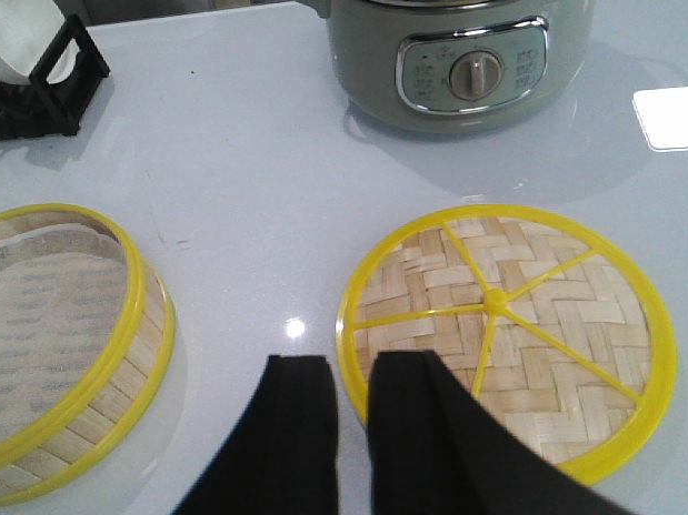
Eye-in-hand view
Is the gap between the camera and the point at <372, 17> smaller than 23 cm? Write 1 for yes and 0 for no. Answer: 0
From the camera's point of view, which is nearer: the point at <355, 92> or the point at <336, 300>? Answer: the point at <336, 300>
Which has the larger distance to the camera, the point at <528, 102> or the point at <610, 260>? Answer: the point at <528, 102>
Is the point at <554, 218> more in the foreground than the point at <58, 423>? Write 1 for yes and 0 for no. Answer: 0
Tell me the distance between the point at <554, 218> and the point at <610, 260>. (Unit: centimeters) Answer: ~5.3 cm
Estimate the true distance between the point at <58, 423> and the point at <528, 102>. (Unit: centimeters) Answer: ~43.0 cm
